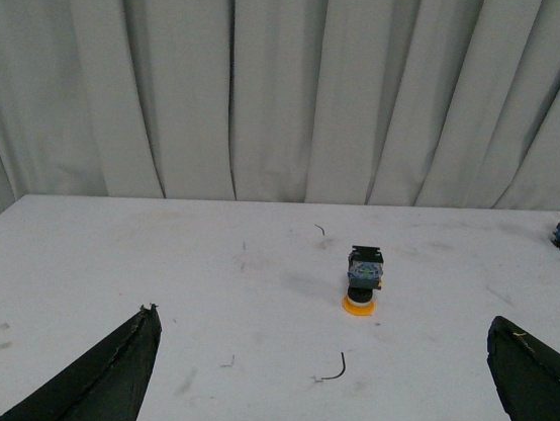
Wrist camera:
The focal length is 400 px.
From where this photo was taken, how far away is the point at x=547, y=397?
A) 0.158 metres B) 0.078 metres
B
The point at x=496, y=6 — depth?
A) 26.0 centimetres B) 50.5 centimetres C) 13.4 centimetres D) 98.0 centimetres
B
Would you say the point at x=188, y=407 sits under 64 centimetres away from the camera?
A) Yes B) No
A
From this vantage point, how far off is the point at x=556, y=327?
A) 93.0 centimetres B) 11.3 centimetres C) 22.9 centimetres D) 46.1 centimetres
D
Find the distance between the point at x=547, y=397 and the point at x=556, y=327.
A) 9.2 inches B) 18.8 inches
B
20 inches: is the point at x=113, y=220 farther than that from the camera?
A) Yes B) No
A
